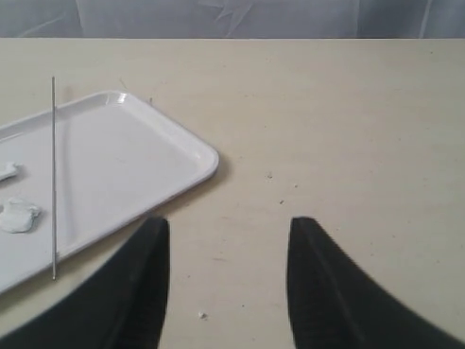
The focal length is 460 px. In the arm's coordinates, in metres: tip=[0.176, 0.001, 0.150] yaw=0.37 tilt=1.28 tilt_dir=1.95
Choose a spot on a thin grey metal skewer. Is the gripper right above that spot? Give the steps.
Thin grey metal skewer: at (55, 253)
Going straight down, the gripper lands: below the picture
Offset right in the picture ≈ -0.126 m
Offset up in the picture ≈ 0.132 m
Picture right, in the arm's axes = (cos(yaw), sin(yaw)) = (cos(0.37), sin(0.37)) = (0.932, 0.362)
Picture up, in the arm's axes = (-sin(yaw), cos(yaw)) = (-0.362, 0.932)
Move = offset right · picture right + offset up · picture up = -0.126 · (0.932, 0.362) + 0.132 · (-0.362, 0.932) = (-0.165, 0.077) m
Target = tip + move = (0.176, 0.001) + (-0.165, 0.077) = (0.011, 0.078) m
Distance to move = √((-0.165)² + 0.077²) = 0.182 m
Lined up (within 0.02 m)? 0.182 ≥ 0.02, so no
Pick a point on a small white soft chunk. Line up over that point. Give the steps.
Small white soft chunk: at (19, 214)
Going straight down, the gripper lands: below the picture
Offset right in the picture ≈ -0.165 m
Offset up in the picture ≈ 0.171 m
Picture right, in the arm's axes = (cos(yaw), sin(yaw)) = (cos(0.37), sin(0.37)) = (0.932, 0.362)
Picture up, in the arm's axes = (-sin(yaw), cos(yaw)) = (-0.362, 0.932)
Move = offset right · picture right + offset up · picture up = -0.165 · (0.932, 0.362) + 0.171 · (-0.362, 0.932) = (-0.216, 0.100) m
Target = tip + move = (0.176, 0.001) + (-0.216, 0.100) = (-0.040, 0.101) m
Distance to move = √((-0.216)² + 0.100²) = 0.238 m
Lined up to begin with (within 0.02 m)? 0.238 ≥ 0.02, so no
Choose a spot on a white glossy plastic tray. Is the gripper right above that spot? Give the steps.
White glossy plastic tray: at (126, 159)
Going straight down, the gripper lands: below the picture
Offset right in the picture ≈ -0.099 m
Offset up in the picture ≈ 0.250 m
Picture right, in the arm's axes = (cos(yaw), sin(yaw)) = (cos(0.37), sin(0.37)) = (0.932, 0.362)
Picture up, in the arm's axes = (-sin(yaw), cos(yaw)) = (-0.362, 0.932)
Move = offset right · picture right + offset up · picture up = -0.099 · (0.932, 0.362) + 0.250 · (-0.362, 0.932) = (-0.183, 0.197) m
Target = tip + move = (0.176, 0.001) + (-0.183, 0.197) = (-0.007, 0.198) m
Distance to move = √((-0.183)² + 0.197²) = 0.269 m
Lined up (within 0.02 m)? 0.269 ≥ 0.02, so no
